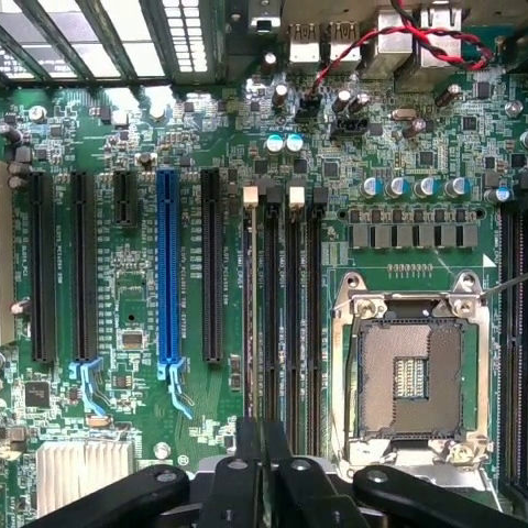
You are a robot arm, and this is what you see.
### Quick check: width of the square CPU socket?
1.9 inches

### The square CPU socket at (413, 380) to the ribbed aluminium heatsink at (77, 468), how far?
6.6 inches

